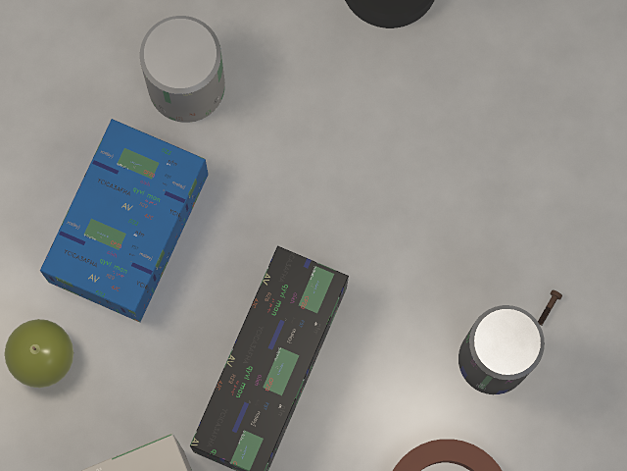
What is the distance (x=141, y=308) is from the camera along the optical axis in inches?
69.29

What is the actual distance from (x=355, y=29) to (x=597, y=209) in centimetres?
29.0

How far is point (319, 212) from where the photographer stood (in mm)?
1814

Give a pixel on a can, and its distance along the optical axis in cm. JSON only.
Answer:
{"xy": [501, 349], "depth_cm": 166.7}

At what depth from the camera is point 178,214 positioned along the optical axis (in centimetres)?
174.6

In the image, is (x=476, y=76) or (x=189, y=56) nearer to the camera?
(x=189, y=56)

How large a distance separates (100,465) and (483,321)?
14.03 inches

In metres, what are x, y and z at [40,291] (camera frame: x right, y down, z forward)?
(-0.257, 0.053, 1.796)

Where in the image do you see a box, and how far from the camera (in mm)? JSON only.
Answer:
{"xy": [125, 220], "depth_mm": 1744}

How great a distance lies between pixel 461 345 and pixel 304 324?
5.99 inches

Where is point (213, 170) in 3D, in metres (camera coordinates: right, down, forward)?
(-0.096, -0.062, 1.821)

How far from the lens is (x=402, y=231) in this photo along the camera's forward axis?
5.942 feet

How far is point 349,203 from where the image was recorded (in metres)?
1.816

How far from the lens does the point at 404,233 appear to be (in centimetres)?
181.1

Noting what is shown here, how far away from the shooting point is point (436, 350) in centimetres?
178.9

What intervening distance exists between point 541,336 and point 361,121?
0.297m

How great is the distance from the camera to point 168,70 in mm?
1725
